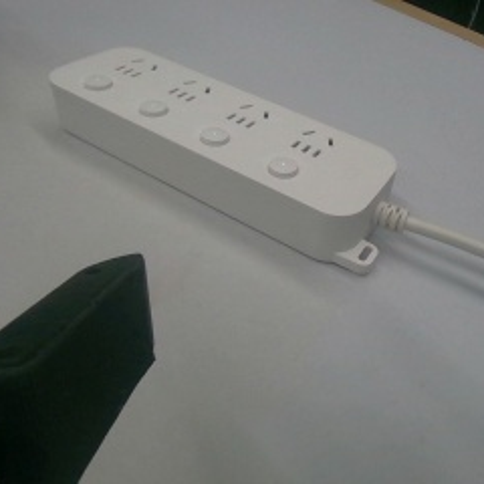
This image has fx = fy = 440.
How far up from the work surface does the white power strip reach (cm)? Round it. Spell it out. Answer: Three centimetres.
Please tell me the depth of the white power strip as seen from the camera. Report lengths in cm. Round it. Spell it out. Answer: Twenty-one centimetres.
